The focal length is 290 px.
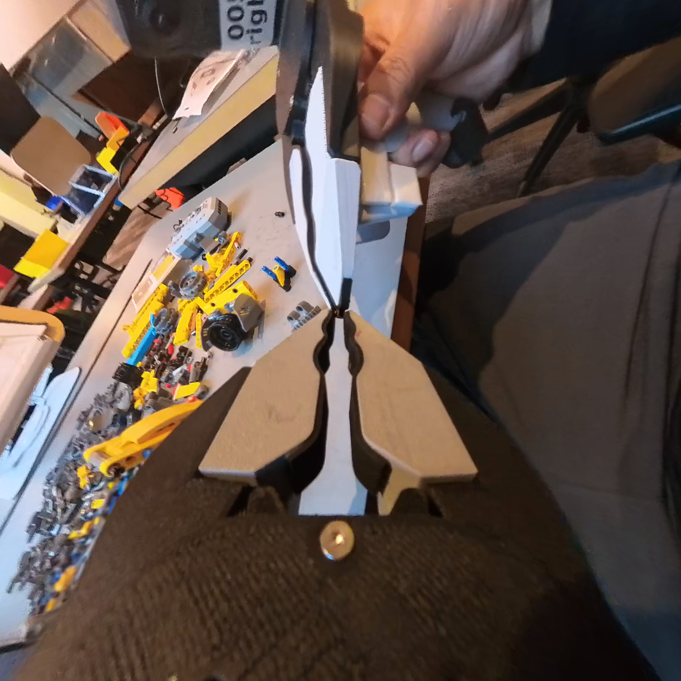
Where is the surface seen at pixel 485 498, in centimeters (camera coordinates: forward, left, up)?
(6.0, -3.0, -3.3)

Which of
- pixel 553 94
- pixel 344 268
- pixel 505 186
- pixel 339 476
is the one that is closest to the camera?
pixel 344 268

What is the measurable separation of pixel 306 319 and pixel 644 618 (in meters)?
0.241

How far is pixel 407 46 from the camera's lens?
13.2 centimetres

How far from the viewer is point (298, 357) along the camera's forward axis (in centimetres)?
10.0

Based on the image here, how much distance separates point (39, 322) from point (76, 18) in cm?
751.3

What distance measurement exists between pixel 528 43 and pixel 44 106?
746.1cm

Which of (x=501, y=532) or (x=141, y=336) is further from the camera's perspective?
(x=141, y=336)

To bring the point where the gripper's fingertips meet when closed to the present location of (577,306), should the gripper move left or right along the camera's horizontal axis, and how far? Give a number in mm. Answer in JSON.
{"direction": "right", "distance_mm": 174}

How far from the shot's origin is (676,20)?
0.152 meters

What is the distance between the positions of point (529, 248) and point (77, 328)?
2183 millimetres

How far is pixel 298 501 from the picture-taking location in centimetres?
16.9

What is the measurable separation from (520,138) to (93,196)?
7.112 ft

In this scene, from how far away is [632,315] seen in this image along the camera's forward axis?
0.617ft

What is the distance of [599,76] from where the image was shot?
672mm

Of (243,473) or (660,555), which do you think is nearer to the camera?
(243,473)

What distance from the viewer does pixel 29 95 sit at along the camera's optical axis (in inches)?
175.87

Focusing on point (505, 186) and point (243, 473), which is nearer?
point (243, 473)

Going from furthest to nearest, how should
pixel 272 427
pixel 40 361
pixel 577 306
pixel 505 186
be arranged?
1. pixel 505 186
2. pixel 40 361
3. pixel 577 306
4. pixel 272 427

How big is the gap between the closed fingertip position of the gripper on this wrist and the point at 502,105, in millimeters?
1488

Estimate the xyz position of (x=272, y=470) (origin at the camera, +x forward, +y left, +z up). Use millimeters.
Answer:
(65, 15, -30)

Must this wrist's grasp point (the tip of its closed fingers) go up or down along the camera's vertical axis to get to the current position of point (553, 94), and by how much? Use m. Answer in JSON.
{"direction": "up", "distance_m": 0.681}

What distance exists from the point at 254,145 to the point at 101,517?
60.3cm

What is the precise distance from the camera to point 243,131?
495mm

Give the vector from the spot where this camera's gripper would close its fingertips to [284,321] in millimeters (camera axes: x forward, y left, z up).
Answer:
(103, 49, 2)

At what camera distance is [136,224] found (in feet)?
14.137

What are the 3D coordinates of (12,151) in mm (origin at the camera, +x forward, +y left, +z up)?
(1325, 1522, 876)
